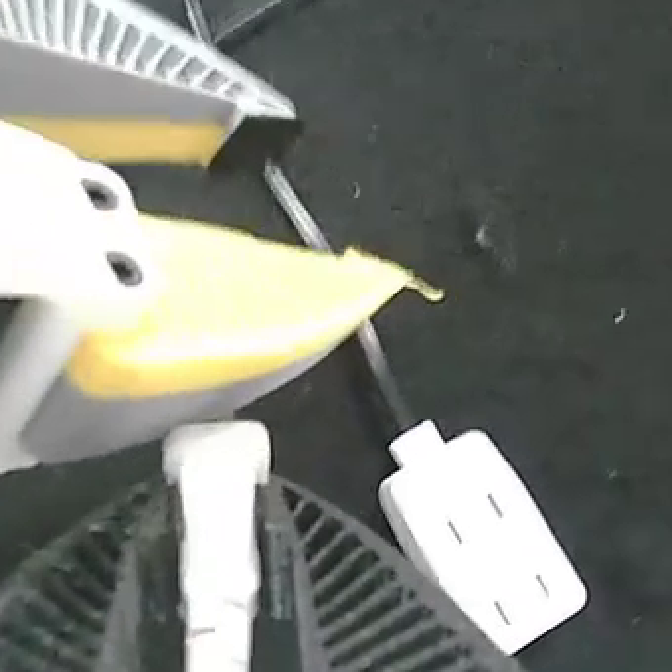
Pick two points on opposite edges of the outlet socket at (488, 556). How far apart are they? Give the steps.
True span ≈ 5.7 cm
Edge pixels: (408, 432), (541, 638)
Span in pixels = √((541 - 408)² + (638 - 432)²) = 245 px
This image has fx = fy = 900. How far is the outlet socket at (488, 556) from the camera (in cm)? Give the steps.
Distance from the camera = focal length · true span / span in pixels = 900 · 5.7 / 245 = 20.9 cm
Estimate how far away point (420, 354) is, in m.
0.24
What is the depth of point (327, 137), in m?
0.25
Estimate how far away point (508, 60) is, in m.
0.26
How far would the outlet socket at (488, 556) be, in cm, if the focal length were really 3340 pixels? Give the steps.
Distance from the camera = focal length · true span / span in pixels = 3340 · 5.7 / 245 = 77.7 cm
